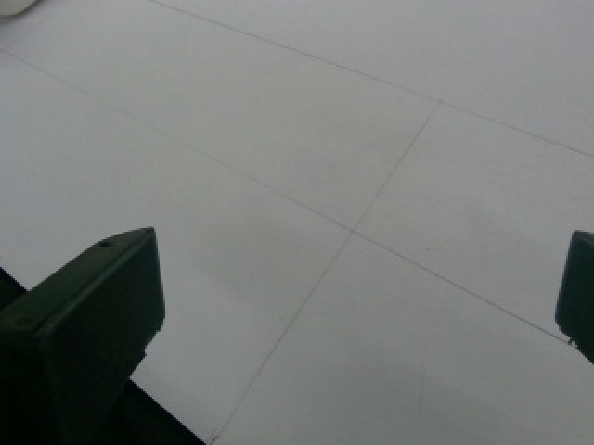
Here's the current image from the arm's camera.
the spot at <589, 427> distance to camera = 13.9 cm.
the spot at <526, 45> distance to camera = 22.7 cm.
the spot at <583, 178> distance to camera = 18.3 cm.
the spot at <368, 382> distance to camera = 16.1 cm.
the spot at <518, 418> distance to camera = 14.5 cm.
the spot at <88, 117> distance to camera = 26.3 cm.
